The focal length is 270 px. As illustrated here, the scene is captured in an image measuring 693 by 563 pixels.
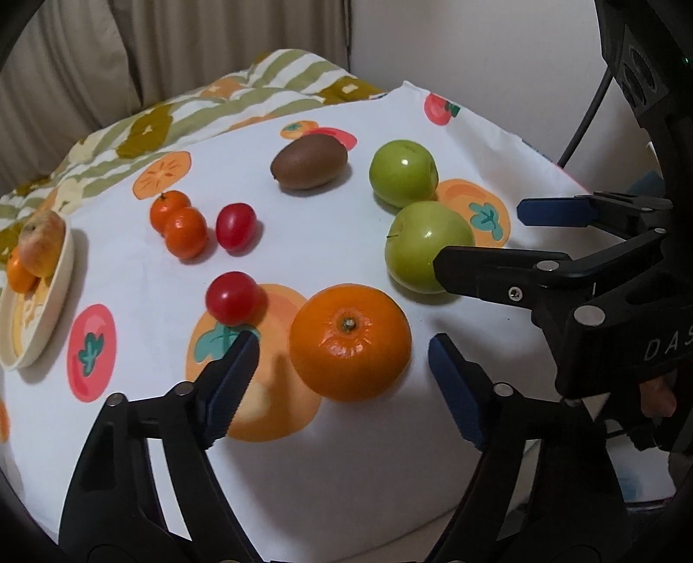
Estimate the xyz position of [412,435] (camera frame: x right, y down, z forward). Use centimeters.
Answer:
(3.6, 9.1, 11.8)

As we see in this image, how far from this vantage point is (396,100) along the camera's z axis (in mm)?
321

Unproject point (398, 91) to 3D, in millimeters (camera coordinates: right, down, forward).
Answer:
(78, -255, 327)

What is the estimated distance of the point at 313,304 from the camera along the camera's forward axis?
0.120 m

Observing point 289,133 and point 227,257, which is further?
point 289,133

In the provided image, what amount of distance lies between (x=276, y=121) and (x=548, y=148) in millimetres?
655

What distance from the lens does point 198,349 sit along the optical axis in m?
0.142

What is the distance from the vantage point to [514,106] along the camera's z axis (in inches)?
20.62

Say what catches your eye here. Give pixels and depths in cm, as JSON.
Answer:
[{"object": "big orange", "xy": [350, 341], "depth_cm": 10.5}]

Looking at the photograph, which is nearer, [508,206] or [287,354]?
[287,354]

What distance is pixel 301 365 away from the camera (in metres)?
0.111

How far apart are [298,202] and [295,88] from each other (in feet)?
2.716

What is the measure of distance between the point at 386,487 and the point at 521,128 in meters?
0.801

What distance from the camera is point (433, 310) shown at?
0.522 ft

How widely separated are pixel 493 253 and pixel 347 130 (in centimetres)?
25.3

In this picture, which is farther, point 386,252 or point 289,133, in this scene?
point 289,133

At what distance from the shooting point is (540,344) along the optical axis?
0.465ft

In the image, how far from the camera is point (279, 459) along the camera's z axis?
0.110 meters
